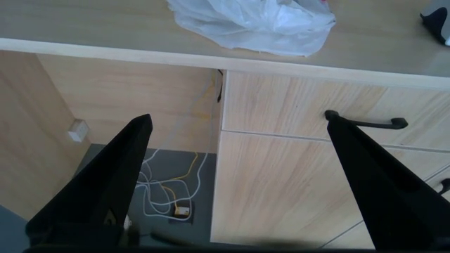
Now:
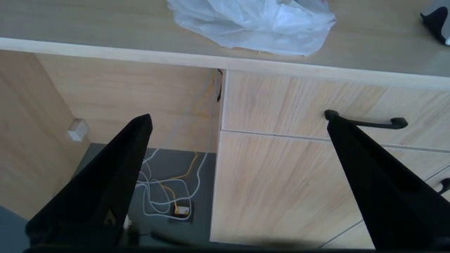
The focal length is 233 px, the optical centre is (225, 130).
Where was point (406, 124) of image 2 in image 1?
[406, 124]
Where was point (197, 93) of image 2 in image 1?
[197, 93]
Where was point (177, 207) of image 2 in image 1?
[177, 208]
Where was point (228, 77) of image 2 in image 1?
[229, 78]
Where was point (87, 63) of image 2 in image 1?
[87, 64]
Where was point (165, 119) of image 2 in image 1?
[165, 120]
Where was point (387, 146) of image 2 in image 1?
[387, 146]
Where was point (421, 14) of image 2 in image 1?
[421, 15]
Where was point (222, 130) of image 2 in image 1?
[222, 130]
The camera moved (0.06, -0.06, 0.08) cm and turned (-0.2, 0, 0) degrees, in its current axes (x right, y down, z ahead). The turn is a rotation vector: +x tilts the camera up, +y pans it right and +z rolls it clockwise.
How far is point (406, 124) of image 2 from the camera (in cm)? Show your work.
Same point in image 1: (406, 124)
Lens distortion: small
With the camera's turn undone = (406, 124) rotated by (0.2, 0, 0) degrees = (406, 123)
Disparity in y = 123 - 124 = -1 px, too small to triangulate
Estimated depth ≈ 34.4 cm
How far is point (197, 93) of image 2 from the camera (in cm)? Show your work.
Same point in image 1: (197, 93)
Lens distortion: small
With the camera's turn undone = (197, 93) rotated by (0.2, 0, 0) degrees = (197, 92)
Disparity in y = 92 - 93 = -1 px, too small to triangulate
Estimated depth ≈ 92.6 cm
